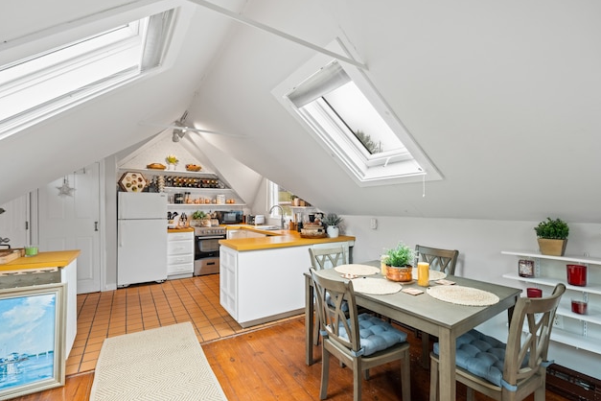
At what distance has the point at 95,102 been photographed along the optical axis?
167cm

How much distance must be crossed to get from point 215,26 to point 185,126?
3.19m

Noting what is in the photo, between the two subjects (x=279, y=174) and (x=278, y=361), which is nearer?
(x=278, y=361)

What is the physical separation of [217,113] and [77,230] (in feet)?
8.84

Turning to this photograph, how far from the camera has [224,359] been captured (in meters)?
2.38

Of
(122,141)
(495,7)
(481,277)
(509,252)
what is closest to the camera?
(495,7)

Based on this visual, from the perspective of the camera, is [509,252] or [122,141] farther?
[122,141]

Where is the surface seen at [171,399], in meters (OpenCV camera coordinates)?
(-0.85, 1.31, 1.85)

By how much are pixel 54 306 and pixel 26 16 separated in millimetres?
2083

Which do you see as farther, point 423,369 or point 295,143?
point 295,143

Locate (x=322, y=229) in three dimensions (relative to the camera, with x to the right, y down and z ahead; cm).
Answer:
(29, 38, 370)

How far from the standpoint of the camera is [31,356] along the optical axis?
1.98m

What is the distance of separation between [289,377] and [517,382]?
1.45m

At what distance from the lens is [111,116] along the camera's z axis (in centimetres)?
217

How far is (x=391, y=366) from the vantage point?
2.31 metres

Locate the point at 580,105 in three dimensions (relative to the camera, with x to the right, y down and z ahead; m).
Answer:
(1.27, -0.43, 1.28)

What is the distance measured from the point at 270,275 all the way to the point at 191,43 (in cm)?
226

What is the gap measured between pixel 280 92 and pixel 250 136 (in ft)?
3.66

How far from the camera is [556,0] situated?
39.4 inches

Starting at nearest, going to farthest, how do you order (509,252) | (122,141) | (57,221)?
(509,252) < (122,141) < (57,221)

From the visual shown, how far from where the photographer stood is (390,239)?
10.7 feet

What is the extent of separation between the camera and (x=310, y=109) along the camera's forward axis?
8.20 feet

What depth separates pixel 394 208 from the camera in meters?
3.05
